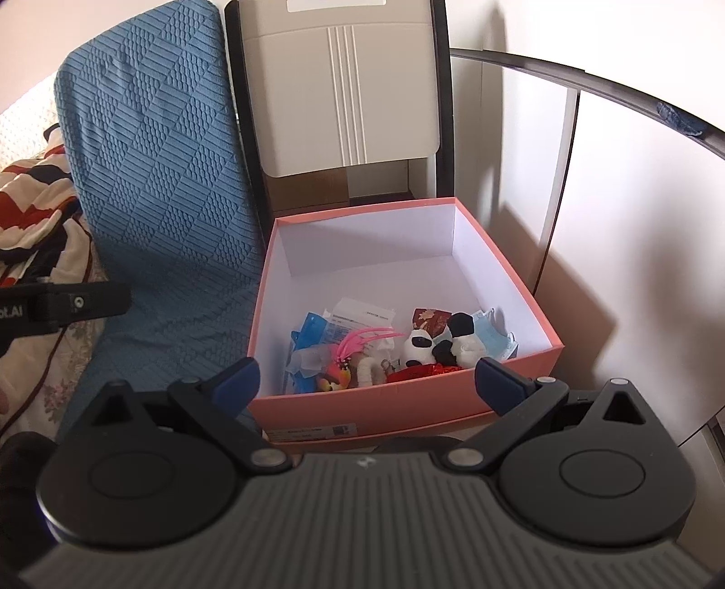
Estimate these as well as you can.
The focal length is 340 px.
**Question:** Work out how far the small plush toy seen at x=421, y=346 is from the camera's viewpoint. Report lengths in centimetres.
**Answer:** 37.9cm

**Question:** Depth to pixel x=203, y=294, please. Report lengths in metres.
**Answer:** 0.570m

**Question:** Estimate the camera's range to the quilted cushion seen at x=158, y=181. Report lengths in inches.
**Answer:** 18.8in

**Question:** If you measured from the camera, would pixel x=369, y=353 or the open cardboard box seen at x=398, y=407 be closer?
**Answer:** the open cardboard box seen at x=398, y=407

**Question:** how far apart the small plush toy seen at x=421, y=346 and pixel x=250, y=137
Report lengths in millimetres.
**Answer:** 390mm

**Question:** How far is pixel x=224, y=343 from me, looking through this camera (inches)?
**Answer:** 18.6in

